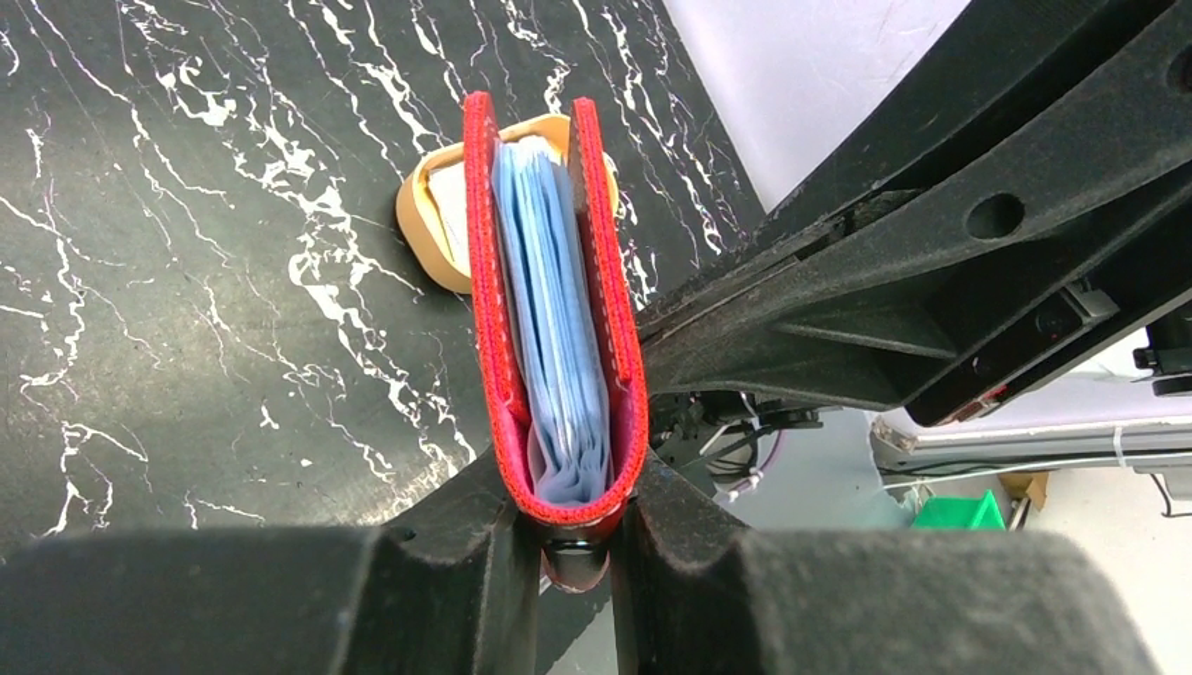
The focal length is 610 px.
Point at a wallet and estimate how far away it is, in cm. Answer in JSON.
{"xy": [557, 331], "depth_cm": 8.7}
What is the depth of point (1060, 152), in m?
0.10
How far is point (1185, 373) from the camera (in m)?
0.38
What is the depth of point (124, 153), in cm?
34.5
